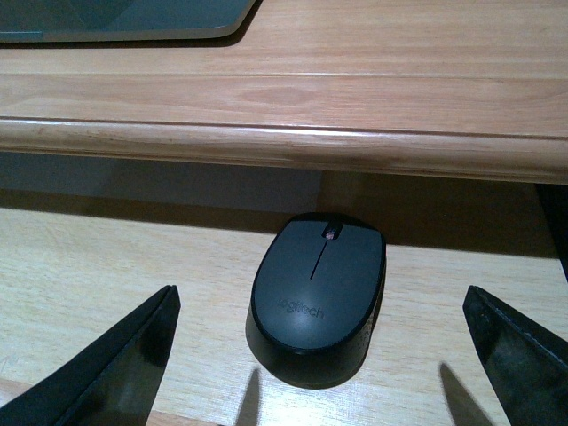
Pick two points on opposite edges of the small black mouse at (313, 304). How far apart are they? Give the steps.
True span ≈ 8.9 cm
Endpoints: (293, 386), (336, 214)
Span in the image = √((336 - 293)² + (386 - 214)²) = 177 px
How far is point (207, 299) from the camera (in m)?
0.196
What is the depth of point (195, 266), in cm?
21.0
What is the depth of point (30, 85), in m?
0.205
